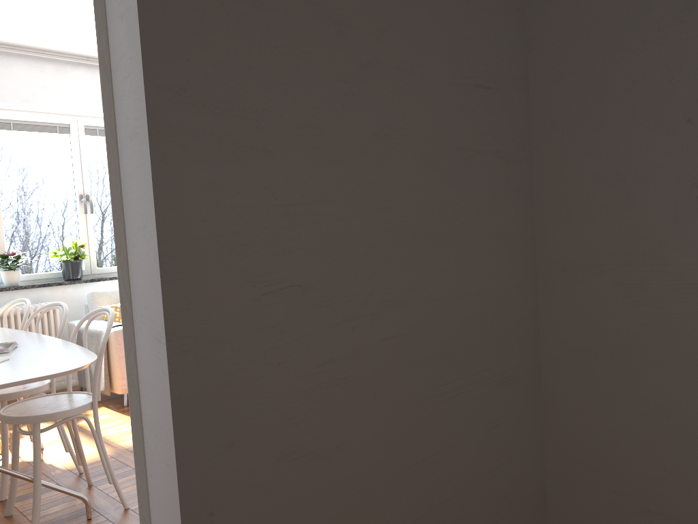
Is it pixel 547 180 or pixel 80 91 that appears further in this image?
pixel 80 91

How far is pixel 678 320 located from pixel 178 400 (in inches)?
45.5

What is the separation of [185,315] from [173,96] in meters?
0.33

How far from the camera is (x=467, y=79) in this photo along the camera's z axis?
143 cm

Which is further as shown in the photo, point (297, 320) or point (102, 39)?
point (297, 320)

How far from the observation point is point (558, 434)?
167cm

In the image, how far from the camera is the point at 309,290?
1089 millimetres

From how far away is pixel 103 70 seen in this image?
0.94 metres

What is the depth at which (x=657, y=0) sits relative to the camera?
1390mm

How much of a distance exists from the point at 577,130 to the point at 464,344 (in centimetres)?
63

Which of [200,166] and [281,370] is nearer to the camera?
[200,166]

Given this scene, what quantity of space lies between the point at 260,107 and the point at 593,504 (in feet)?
4.40

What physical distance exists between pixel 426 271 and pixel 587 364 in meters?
0.58

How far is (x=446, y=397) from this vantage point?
1.38 meters

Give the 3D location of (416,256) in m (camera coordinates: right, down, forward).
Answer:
(0.15, -0.04, 1.30)

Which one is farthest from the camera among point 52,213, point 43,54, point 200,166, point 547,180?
point 52,213

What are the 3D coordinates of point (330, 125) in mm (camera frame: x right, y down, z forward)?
(-34, -274, 1124)

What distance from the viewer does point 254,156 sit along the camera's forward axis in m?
1.00

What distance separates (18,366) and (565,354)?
2.01 metres

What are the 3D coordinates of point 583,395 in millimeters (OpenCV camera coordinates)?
(623, 326, 1604)

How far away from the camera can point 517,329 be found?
1596 millimetres

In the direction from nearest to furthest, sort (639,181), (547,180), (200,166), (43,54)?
(200,166) < (639,181) < (547,180) < (43,54)

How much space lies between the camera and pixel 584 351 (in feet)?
5.22
